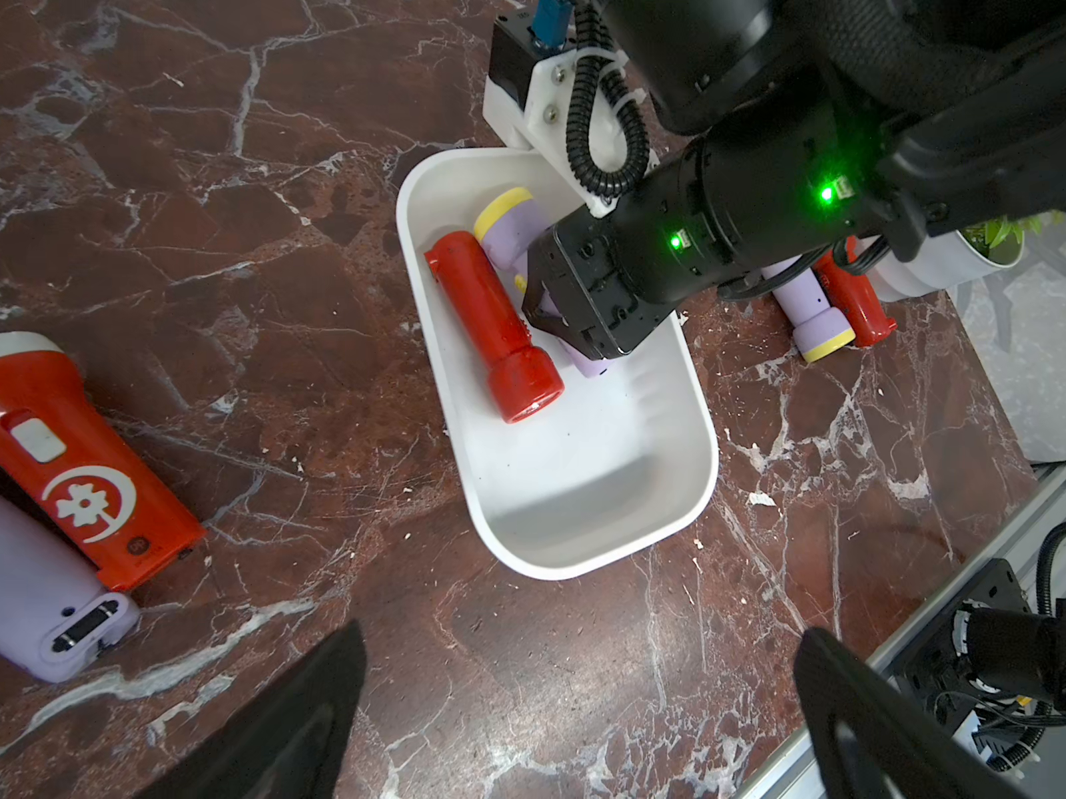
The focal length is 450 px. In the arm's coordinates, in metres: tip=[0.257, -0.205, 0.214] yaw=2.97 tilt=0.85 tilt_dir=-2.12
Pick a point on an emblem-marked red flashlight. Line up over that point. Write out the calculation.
Emblem-marked red flashlight: at (60, 471)
Going straight down, the gripper lands at: (451, 583)
Offset right in the picture ≈ -0.175 m
Offset up in the picture ≈ 0.051 m
Picture right, in the arm's axes = (cos(yaw), sin(yaw)) = (cos(2.97), sin(2.97)) = (-0.985, 0.171)
Picture up, in the arm's axes = (-sin(yaw), cos(yaw)) = (-0.171, -0.985)
Move = offset right × picture right + offset up × picture up = -0.175 × (-0.985, 0.171) + 0.051 × (-0.171, -0.985) = (0.164, -0.080) m
New position = tip + move = (0.257, -0.205) + (0.164, -0.080) = (0.421, -0.285) m
Distance to move = √(0.164² + (-0.080)²) = 0.182 m
Lined up already (within 0.02 m)? 0.182 ≥ 0.02, so no
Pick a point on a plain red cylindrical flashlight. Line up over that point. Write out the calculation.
Plain red cylindrical flashlight: at (496, 325)
Going straight down, the gripper lands at: (451, 583)
Offset right in the picture ≈ 0.011 m
Offset up in the picture ≈ 0.145 m
Picture right, in the arm's axes = (cos(yaw), sin(yaw)) = (cos(2.97), sin(2.97)) = (-0.985, 0.171)
Picture up, in the arm's axes = (-sin(yaw), cos(yaw)) = (-0.171, -0.985)
Move = offset right × picture right + offset up × picture up = 0.011 × (-0.985, 0.171) + 0.145 × (-0.171, -0.985) = (-0.036, -0.141) m
New position = tip + move = (0.257, -0.205) + (-0.036, -0.141) = (0.221, -0.346) m
Distance to move = √((-0.036)² + (-0.141)²) = 0.146 m
Lined up already (within 0.02 m)? 0.146 ≥ 0.02, so no
